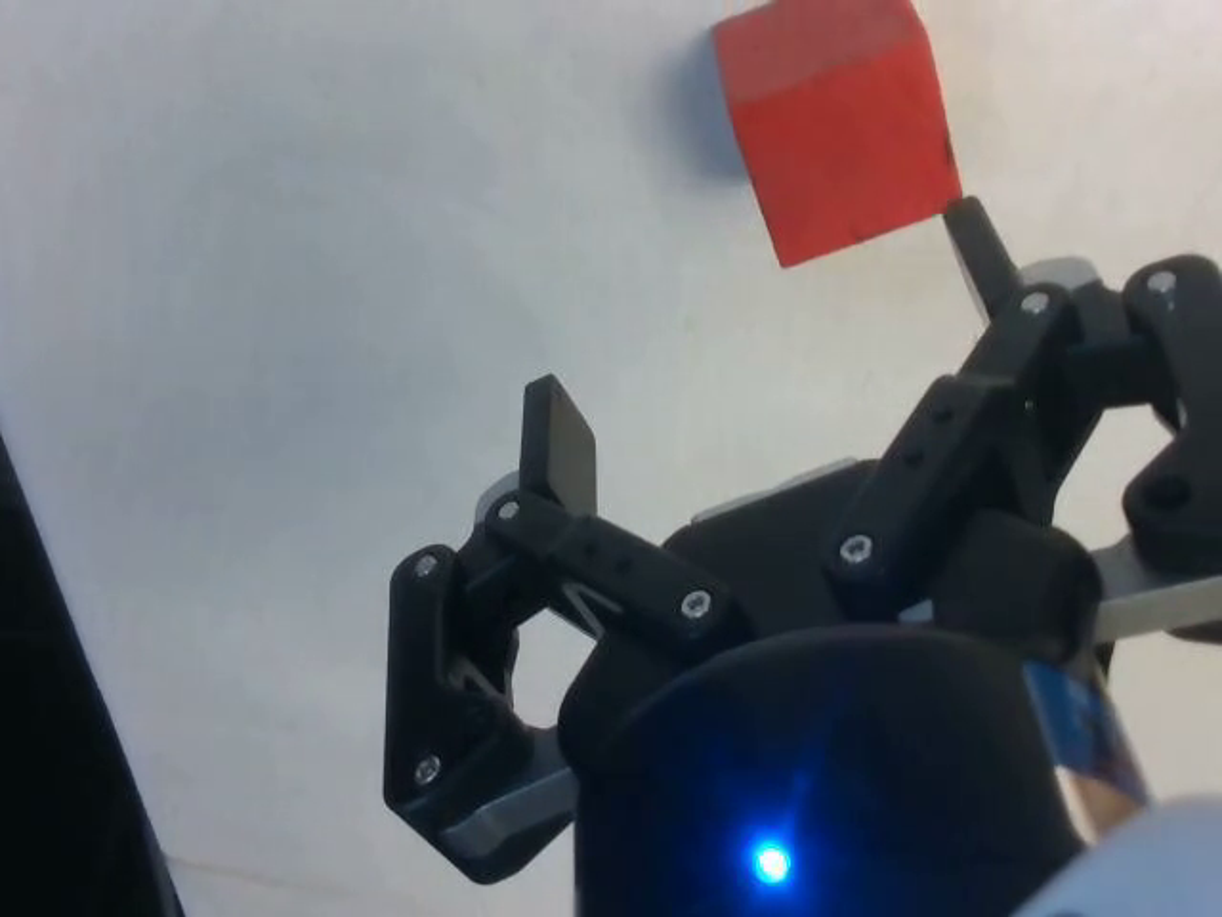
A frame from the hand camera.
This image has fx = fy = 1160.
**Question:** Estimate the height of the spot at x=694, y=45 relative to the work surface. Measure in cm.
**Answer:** 0.0 cm

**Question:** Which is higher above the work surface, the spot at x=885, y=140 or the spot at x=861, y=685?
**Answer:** the spot at x=861, y=685

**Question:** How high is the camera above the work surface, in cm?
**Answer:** 31.9 cm

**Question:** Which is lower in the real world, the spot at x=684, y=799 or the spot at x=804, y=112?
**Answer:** the spot at x=804, y=112

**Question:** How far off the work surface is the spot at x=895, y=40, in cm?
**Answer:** 4.8 cm

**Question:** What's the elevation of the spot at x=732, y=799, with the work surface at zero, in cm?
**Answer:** 25.6 cm

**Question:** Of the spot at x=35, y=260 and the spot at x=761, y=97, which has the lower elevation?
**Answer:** the spot at x=35, y=260

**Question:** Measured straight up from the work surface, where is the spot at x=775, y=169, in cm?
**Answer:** 5.3 cm

